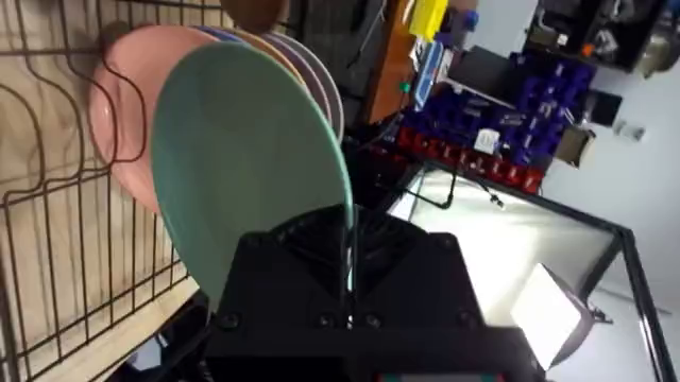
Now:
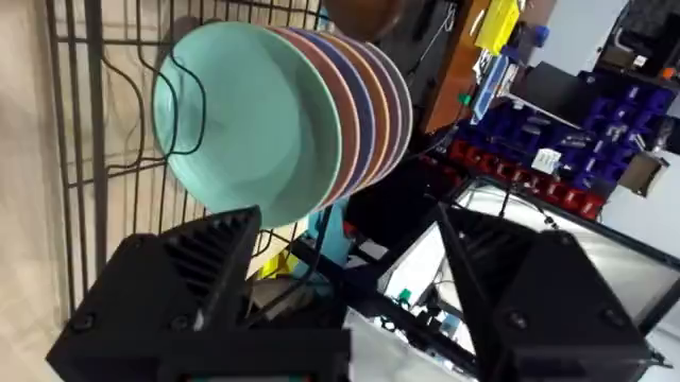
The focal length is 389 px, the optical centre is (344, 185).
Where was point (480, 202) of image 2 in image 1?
[430, 186]
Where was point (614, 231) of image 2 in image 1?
[554, 203]
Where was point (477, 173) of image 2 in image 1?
[425, 158]
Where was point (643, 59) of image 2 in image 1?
[565, 38]
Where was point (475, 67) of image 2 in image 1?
[412, 54]
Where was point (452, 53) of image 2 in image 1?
[387, 42]
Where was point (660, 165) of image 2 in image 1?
[588, 136]
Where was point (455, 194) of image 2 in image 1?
[406, 181]
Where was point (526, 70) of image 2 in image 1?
[461, 55]
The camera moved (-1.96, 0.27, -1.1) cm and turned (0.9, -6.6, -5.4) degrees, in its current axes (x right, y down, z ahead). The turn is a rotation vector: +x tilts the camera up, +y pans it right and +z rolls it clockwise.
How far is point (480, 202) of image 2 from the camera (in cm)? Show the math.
Same point in image 1: (430, 186)
Lens distortion: small
With the camera's turn undone = (430, 186) rotated by (-0.9, 6.6, 5.4) degrees = (478, 203)
Disparity in x = 478 - 480 = -2 px, too small to triangulate
Depth by eye ~ 298.1 cm
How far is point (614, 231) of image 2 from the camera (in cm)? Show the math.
Same point in image 1: (554, 203)
Lens distortion: small
With the camera's turn undone = (554, 203) rotated by (-0.9, 6.6, 5.4) degrees = (613, 234)
Disparity in y = 234 - 231 = 3 px, too small to triangulate
Depth by eye ~ 241.9 cm
